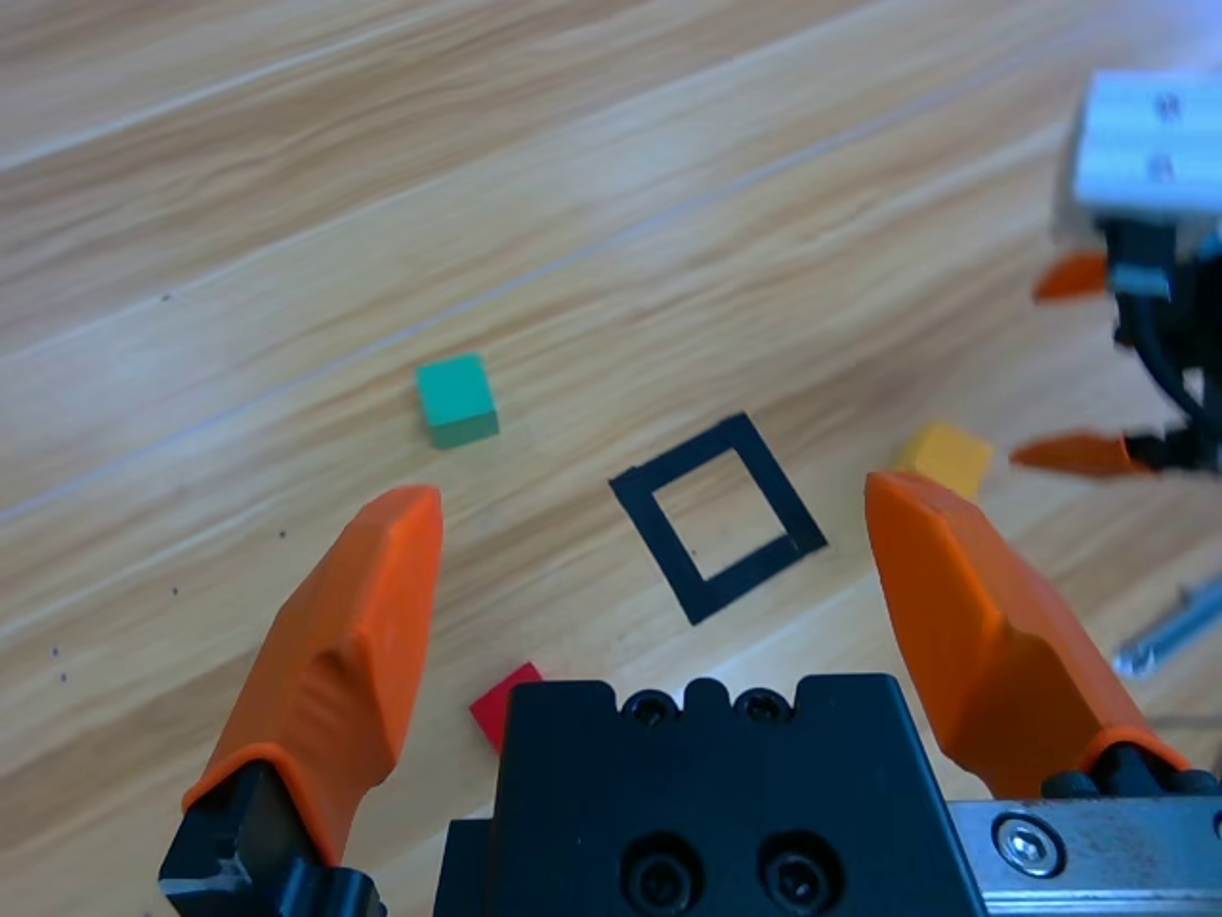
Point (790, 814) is 14.9 inches above the table.
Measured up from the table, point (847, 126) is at 0.0 inches.
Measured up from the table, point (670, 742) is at 14.7 inches.
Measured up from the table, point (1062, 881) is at 14.9 inches.
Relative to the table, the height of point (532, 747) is 14.6 inches.
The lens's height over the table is 17.8 inches.
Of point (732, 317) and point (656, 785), point (732, 317) is lower.
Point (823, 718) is 14.7 inches above the table.
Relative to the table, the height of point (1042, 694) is 14.1 inches.
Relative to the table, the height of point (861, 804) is 15.0 inches.
